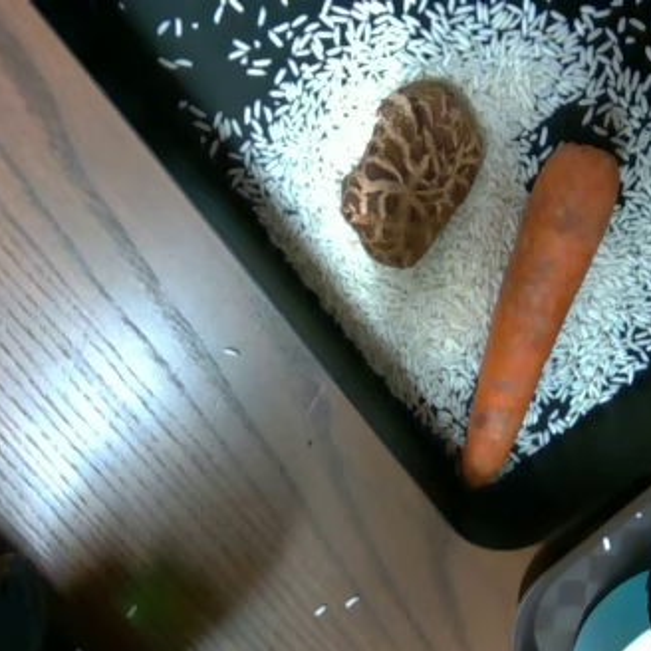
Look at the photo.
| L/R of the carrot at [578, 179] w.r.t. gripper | right |
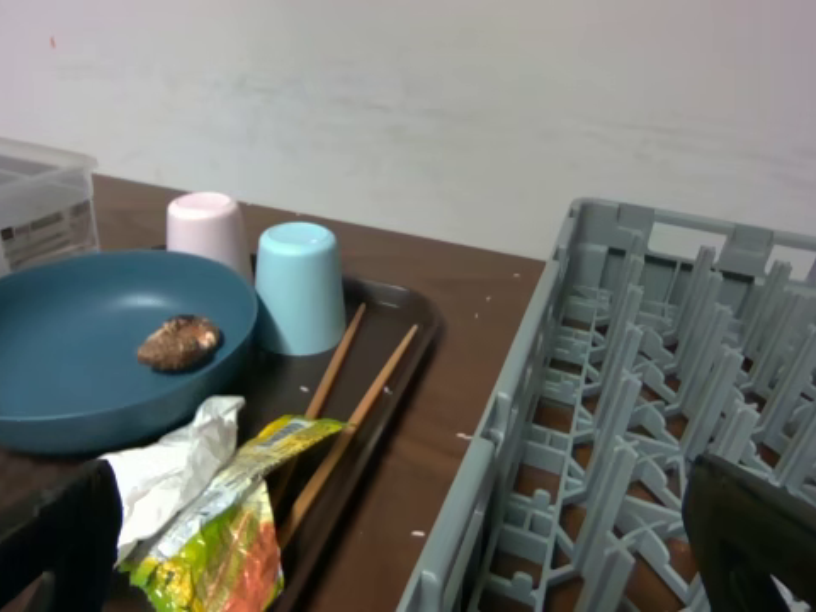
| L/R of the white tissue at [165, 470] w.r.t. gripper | left |
